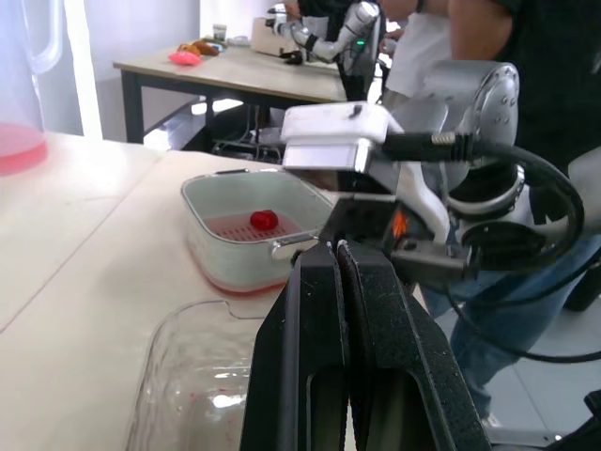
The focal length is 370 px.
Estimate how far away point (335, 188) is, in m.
0.175
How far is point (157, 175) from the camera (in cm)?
57.8
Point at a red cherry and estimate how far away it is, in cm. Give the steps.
Pixel: (264, 221)
Endpoints: (250, 220), (278, 220)
Apparent size = 278 - 250 = 28 px
Physical size ≈ 3.5 cm
Depth = focal length × physical size / apparent size = 370 × 3.5 / 28 = 46.2 cm
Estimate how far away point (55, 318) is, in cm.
32.1
